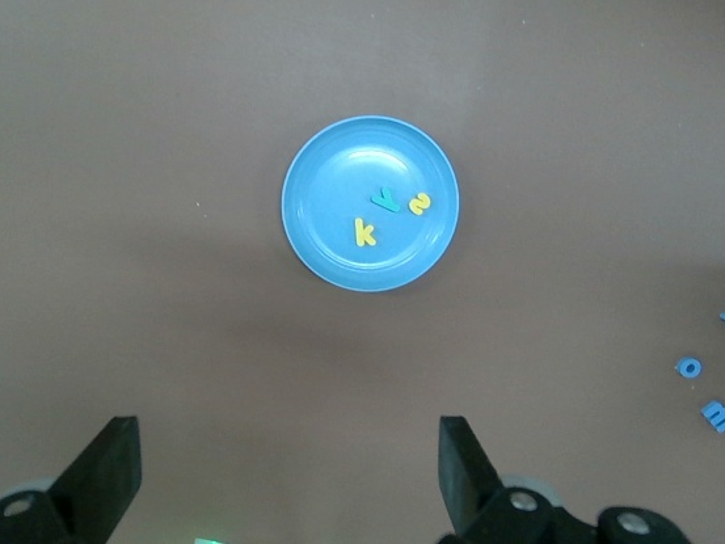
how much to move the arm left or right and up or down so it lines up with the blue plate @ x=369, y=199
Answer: right by 63 mm; up by 66 mm
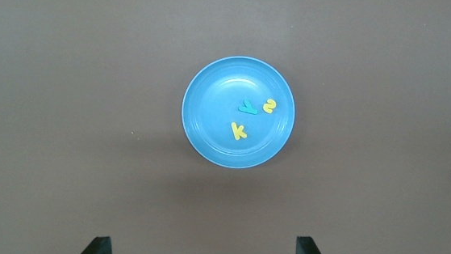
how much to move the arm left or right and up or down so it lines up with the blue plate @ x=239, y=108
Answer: right by 36 mm; up by 56 mm
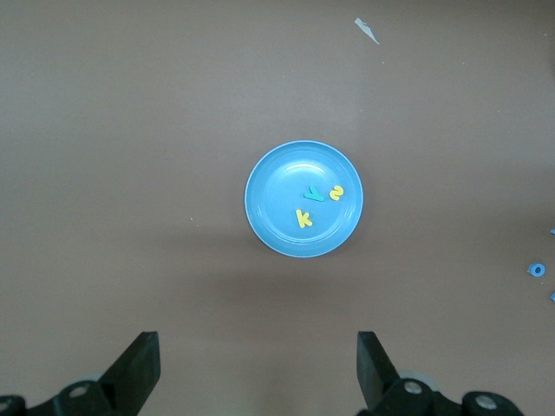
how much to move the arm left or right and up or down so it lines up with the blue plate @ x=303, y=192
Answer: right by 50 mm; up by 58 mm
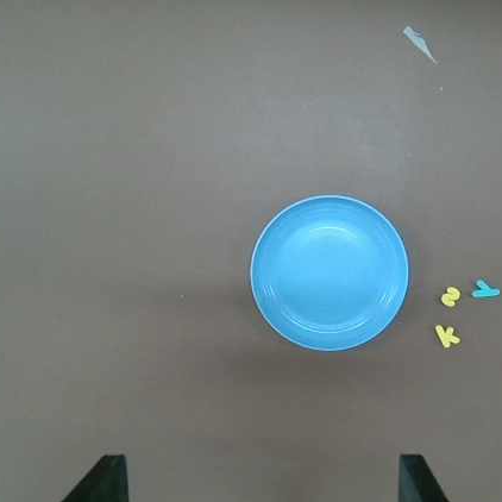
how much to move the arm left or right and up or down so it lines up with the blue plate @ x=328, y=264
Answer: right by 55 mm; up by 58 mm
